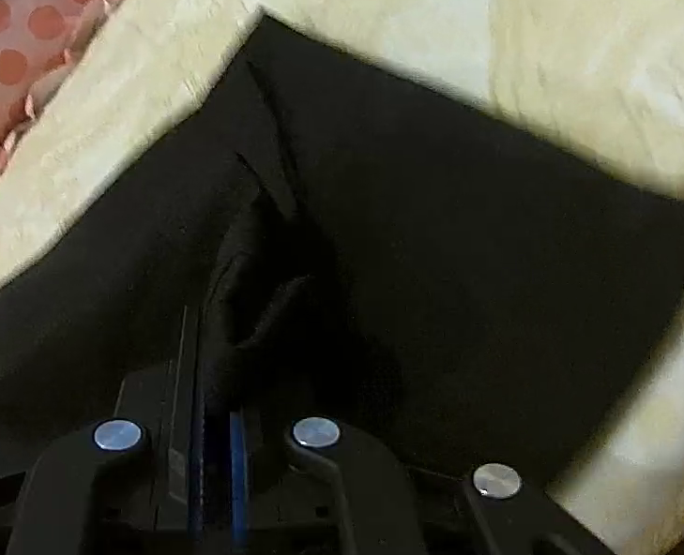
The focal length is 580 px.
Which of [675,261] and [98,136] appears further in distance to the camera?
[98,136]

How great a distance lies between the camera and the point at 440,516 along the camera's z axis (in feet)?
0.25

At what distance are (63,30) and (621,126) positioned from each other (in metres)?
0.38

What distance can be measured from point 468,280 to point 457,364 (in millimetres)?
16

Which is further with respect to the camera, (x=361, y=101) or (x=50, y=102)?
(x=50, y=102)

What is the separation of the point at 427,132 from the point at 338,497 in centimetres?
8.6

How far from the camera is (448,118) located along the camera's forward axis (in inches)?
5.01

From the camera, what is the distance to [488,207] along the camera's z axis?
0.11m

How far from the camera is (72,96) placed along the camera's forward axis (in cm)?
31.8

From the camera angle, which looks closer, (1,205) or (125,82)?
(125,82)

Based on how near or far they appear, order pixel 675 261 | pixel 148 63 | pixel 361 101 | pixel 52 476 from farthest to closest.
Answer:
pixel 148 63, pixel 361 101, pixel 675 261, pixel 52 476

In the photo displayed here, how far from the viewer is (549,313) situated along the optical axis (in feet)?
0.33

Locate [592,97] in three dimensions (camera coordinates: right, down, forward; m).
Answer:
(0.055, -0.035, 0.111)

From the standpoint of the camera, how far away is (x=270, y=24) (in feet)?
0.59

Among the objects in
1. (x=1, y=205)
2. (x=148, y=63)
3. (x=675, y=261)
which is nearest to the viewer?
(x=675, y=261)

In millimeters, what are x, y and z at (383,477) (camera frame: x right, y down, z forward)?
(6, 27, 75)

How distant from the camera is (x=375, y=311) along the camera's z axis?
0.12 m

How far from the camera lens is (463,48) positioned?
5.44 inches

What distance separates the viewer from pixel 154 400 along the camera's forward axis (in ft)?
0.30

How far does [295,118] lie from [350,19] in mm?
44

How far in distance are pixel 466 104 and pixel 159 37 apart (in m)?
0.20

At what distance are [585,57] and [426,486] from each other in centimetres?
9.3

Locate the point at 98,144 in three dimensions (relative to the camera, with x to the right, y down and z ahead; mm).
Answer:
(-116, -63, 256)
